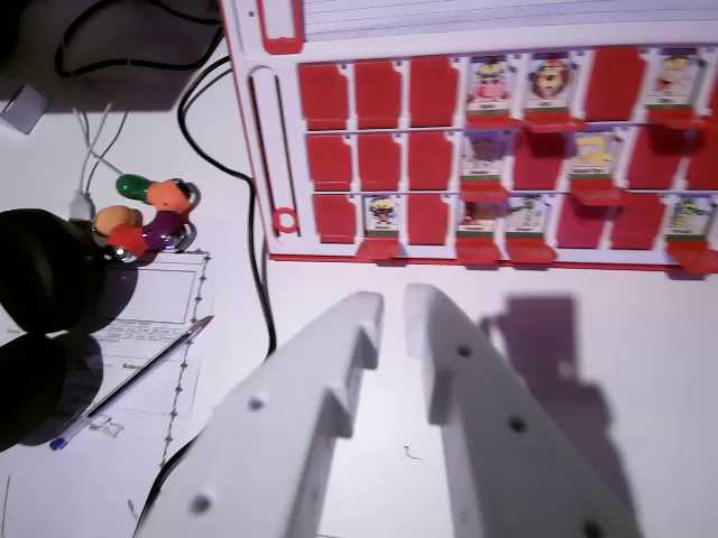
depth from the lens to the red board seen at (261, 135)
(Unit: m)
0.250 m.
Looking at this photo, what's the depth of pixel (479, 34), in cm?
Pixel (479, 34) sits about 20.4 cm away.
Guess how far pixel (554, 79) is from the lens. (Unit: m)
I'd estimate 0.209 m.
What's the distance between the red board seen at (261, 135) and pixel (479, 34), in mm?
Looks like 139 mm.
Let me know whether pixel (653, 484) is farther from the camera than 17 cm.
yes
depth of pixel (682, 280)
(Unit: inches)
The camera is 9.8 in from pixel (682, 280).
